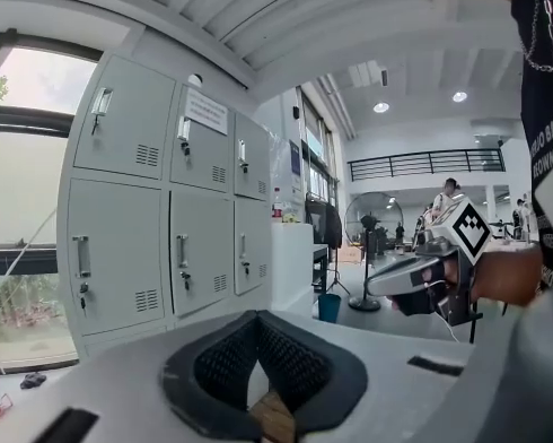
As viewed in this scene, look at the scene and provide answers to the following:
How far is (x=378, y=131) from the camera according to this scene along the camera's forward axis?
217.15 inches

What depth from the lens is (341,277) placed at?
304.0cm

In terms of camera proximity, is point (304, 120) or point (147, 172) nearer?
point (147, 172)

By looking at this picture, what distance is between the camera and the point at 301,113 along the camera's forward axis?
343.0cm

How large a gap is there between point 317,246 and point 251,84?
1.900 metres

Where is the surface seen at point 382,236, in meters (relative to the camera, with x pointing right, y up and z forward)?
(3.142, -0.427, 4.750)

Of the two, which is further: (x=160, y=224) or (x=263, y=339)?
(x=160, y=224)

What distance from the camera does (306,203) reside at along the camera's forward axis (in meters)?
2.506

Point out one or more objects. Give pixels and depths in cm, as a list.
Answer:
- lockers (173, 235): 48.7 cm

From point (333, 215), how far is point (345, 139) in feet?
16.833

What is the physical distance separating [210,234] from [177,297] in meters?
0.258

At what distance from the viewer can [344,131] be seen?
598.8 centimetres

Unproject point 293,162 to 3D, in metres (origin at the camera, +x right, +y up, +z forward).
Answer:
(0.245, 0.801, 2.263)

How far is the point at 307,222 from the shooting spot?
2.473 m

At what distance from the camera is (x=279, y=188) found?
1154mm

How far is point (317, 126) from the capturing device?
461.4 centimetres

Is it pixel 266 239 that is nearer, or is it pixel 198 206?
pixel 198 206

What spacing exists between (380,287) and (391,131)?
7.196 m
